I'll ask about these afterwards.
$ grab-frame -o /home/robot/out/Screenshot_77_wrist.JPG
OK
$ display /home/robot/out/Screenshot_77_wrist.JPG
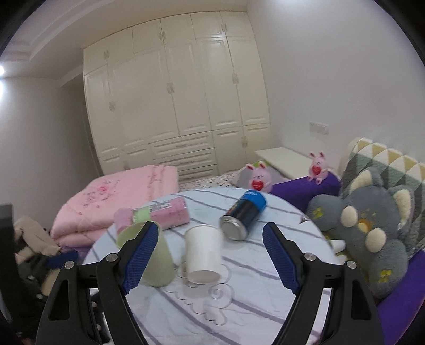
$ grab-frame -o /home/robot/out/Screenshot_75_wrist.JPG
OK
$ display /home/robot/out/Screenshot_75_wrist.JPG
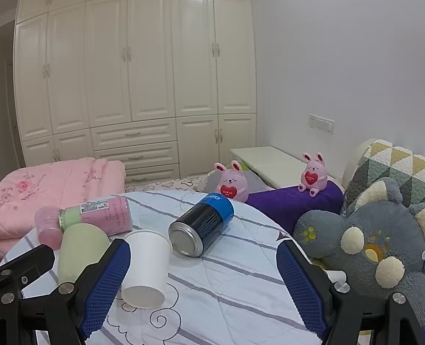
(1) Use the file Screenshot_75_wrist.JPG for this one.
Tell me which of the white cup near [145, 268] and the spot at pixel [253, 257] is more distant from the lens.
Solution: The spot at pixel [253, 257] is more distant.
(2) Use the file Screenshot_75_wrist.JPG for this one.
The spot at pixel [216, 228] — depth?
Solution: That's 0.35 m.
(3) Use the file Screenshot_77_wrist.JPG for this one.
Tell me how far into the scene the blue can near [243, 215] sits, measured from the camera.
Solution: Around 0.31 m.
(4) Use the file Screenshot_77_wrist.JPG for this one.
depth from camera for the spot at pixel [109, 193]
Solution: The depth is 1.08 m.
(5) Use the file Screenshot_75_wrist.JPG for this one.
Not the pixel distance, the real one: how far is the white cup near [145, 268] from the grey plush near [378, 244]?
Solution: It's about 0.65 m.
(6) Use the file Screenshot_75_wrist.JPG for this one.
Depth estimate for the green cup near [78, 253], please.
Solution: 0.24 m from the camera.
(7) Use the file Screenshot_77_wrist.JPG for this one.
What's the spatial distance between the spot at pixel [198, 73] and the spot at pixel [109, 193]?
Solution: Best guess: 1.63 m.
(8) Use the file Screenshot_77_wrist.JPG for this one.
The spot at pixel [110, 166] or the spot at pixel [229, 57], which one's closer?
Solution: The closer one is the spot at pixel [229, 57].
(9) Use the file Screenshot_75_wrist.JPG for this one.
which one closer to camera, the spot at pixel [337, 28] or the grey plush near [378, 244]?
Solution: The grey plush near [378, 244] is the nearer one.
